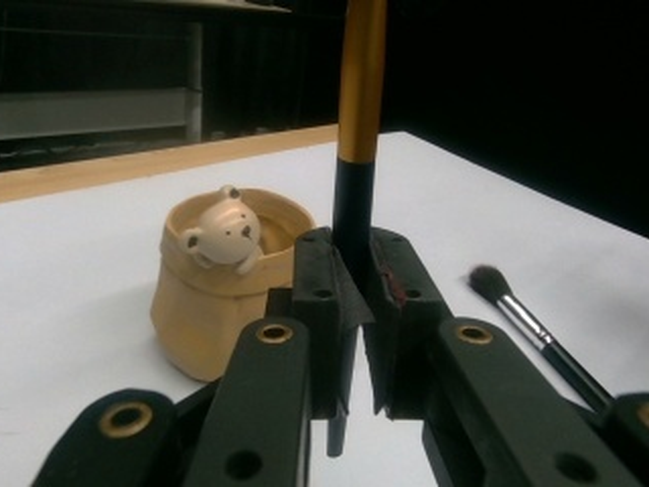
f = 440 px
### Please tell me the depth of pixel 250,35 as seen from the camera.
roughly 2104mm

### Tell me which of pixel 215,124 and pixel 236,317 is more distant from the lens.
pixel 215,124

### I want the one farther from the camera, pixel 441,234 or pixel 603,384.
pixel 441,234

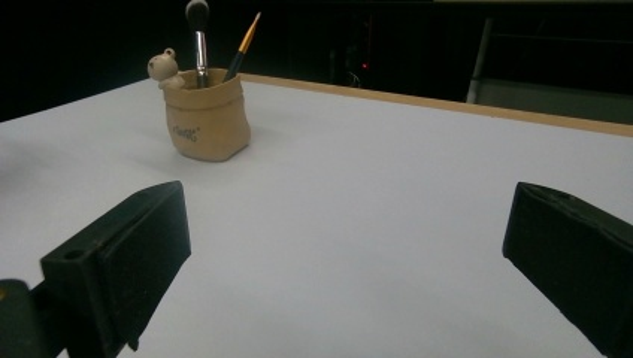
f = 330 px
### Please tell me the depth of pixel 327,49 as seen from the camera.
roughly 1639mm

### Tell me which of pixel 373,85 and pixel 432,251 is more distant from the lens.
pixel 373,85

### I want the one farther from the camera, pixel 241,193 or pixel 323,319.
pixel 241,193

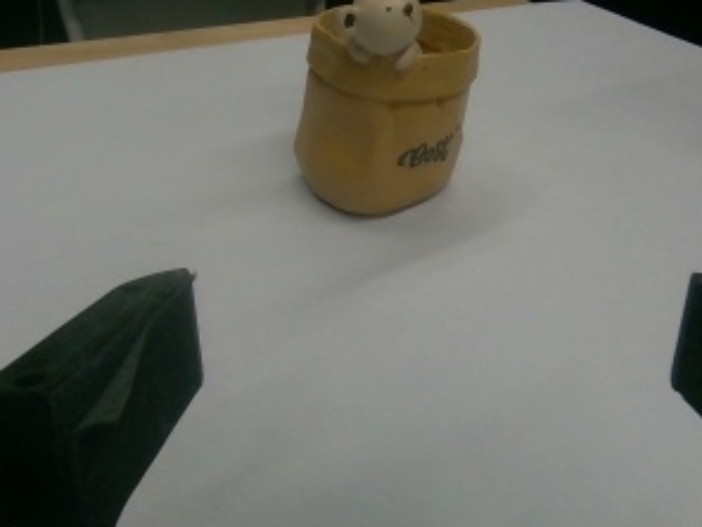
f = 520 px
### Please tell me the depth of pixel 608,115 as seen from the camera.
roughly 361mm

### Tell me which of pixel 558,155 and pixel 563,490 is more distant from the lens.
pixel 558,155

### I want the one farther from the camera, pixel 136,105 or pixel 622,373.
pixel 136,105

